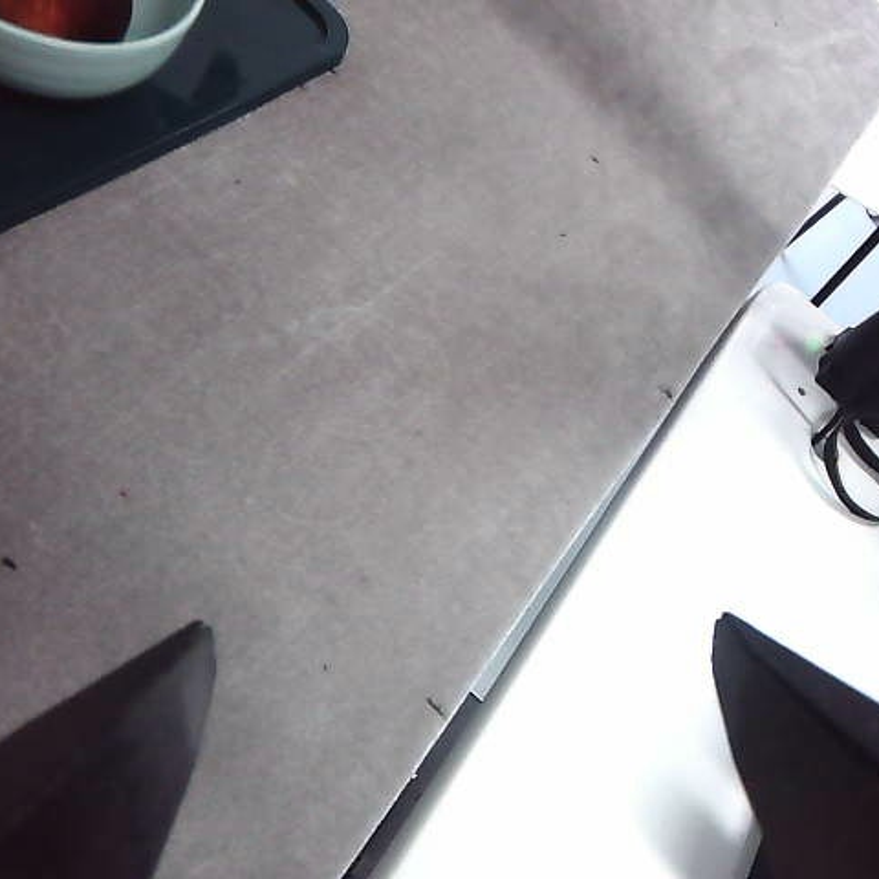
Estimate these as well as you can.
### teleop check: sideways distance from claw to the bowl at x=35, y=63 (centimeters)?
left by 16.0 cm

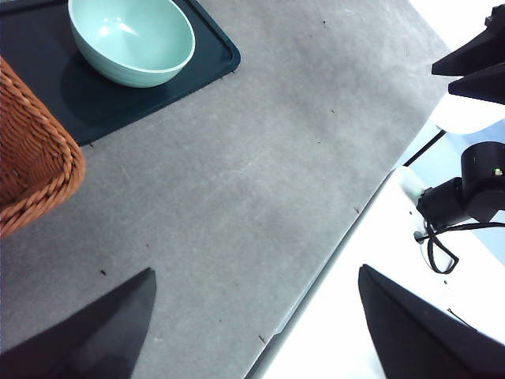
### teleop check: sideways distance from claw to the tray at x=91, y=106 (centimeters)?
left by 16.6 cm

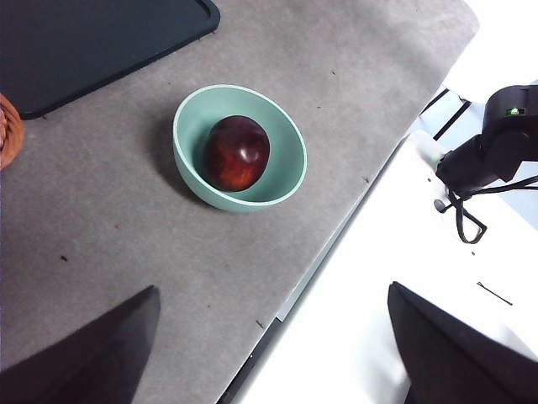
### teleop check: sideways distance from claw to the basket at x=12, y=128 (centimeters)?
left by 16.6 cm

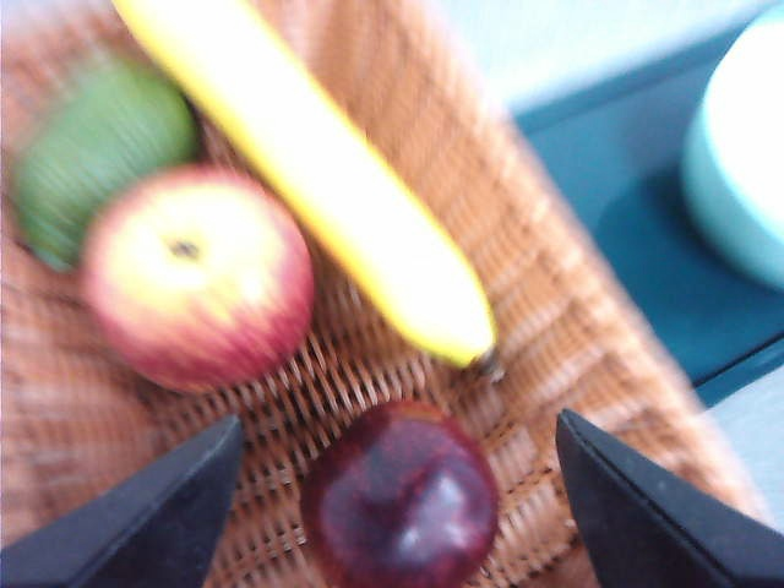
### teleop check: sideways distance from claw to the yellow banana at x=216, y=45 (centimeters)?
left by 6.6 cm

